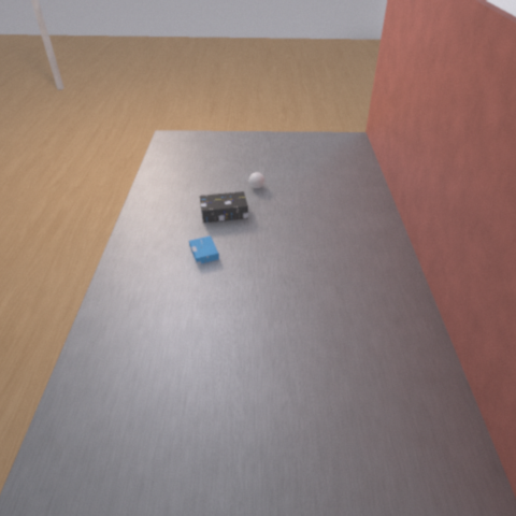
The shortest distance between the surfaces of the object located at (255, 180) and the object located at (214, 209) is 76 millimeters.
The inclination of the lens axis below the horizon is 41°.
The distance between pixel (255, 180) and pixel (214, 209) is 202 millimeters.
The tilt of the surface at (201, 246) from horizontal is 0°.
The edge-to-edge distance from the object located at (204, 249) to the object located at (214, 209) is 90 millimeters.
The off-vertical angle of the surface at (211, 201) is 90°.
